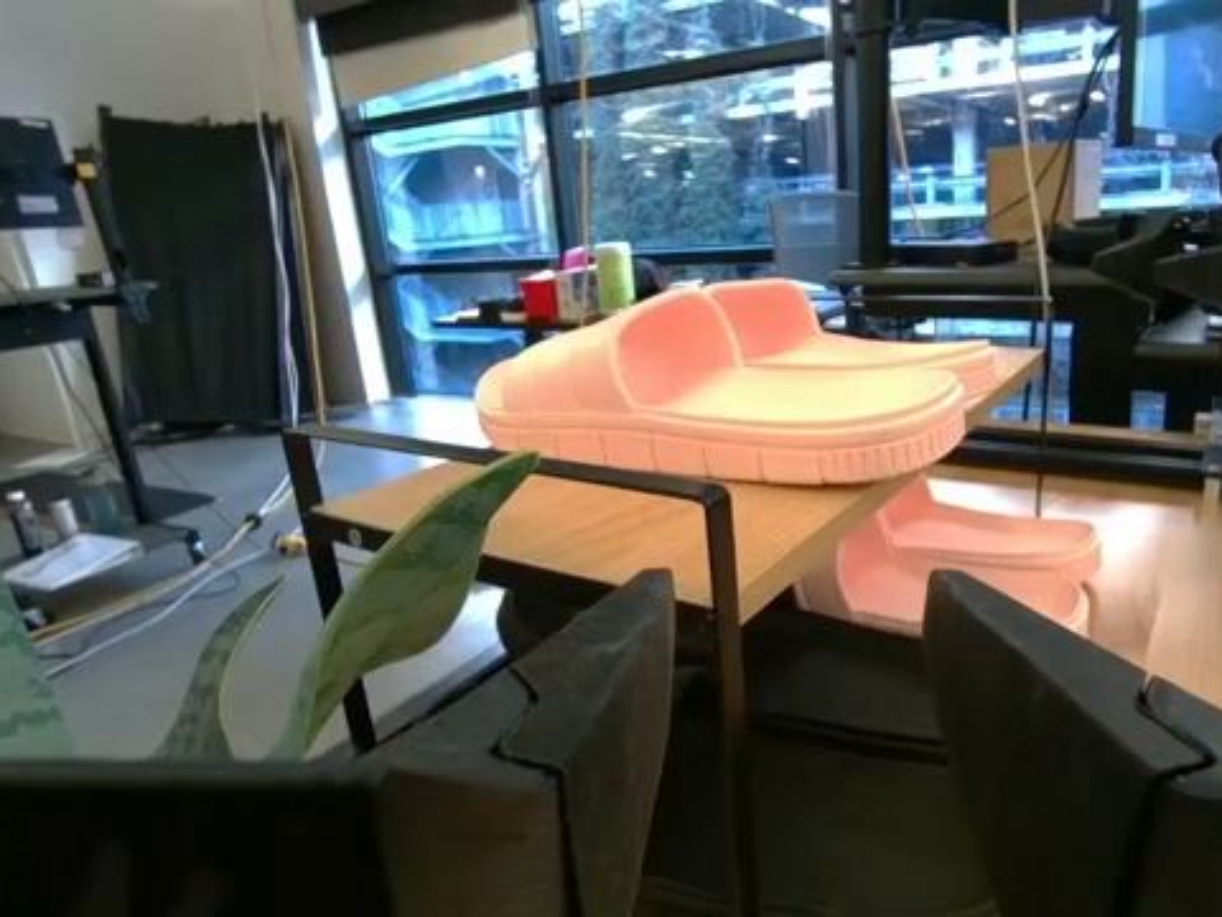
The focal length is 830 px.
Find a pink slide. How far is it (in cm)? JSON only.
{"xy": [635, 393], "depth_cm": 35.7}
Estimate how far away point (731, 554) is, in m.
0.232
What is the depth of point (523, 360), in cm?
37.6
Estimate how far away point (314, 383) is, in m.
4.372
